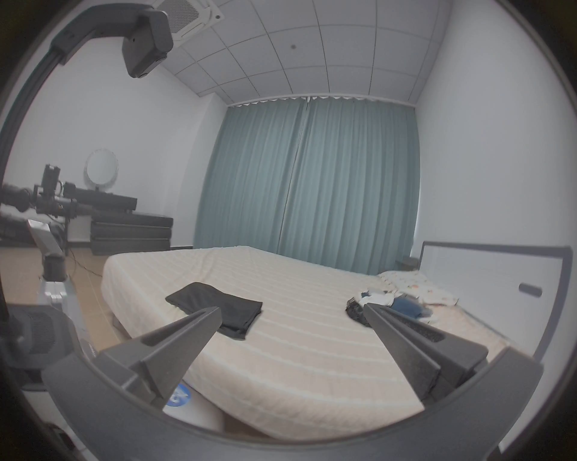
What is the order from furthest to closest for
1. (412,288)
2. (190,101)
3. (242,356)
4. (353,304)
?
(190,101) > (412,288) > (353,304) > (242,356)

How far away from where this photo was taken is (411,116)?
156.9cm

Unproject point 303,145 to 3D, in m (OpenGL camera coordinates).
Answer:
(0.222, 1.220, -2.038)

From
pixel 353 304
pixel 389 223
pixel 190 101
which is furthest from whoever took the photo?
pixel 190 101

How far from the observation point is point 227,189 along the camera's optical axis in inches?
93.98

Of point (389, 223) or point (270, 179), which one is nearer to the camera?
point (389, 223)

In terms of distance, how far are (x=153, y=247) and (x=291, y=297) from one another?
232.6 centimetres

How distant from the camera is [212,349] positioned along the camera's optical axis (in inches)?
12.32

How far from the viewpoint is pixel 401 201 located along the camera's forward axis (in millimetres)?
1653

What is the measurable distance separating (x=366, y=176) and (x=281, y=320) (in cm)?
191.1

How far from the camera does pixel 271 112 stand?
7.262 ft

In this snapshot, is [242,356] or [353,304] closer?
[242,356]

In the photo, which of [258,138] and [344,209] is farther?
[258,138]

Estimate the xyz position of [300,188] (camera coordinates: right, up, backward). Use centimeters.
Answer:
(15.7, 57.0, -203.8)

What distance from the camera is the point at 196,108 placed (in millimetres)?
2143

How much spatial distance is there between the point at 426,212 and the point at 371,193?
2.272ft

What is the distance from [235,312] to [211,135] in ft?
9.876

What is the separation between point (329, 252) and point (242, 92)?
3.009 metres

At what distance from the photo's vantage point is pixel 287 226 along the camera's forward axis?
2080 millimetres

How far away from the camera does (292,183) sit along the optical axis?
2067 mm

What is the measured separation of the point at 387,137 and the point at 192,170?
9.834ft

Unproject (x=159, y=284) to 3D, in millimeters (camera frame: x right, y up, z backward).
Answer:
(-530, -220, -504)

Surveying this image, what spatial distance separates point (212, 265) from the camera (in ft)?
2.995
